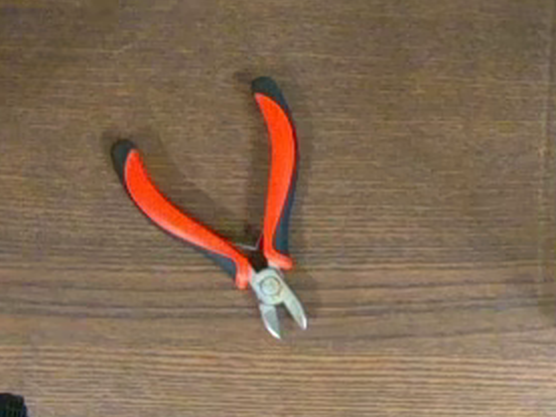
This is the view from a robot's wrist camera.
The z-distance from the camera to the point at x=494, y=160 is 0.283m.
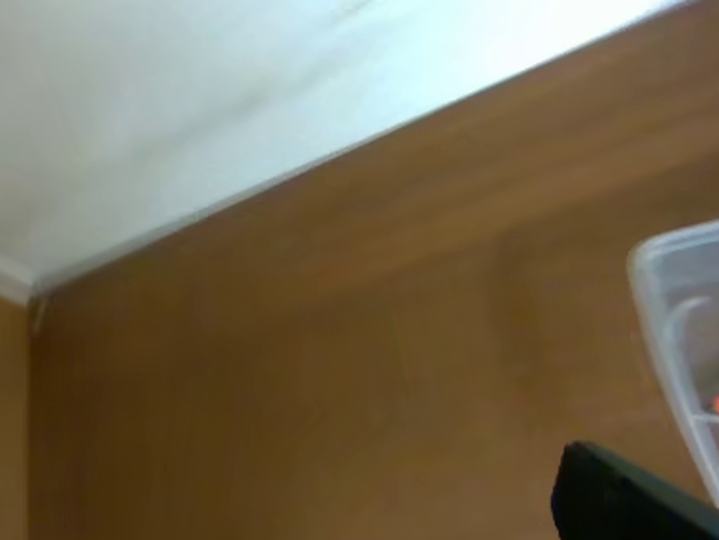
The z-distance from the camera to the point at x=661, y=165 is 0.542m.
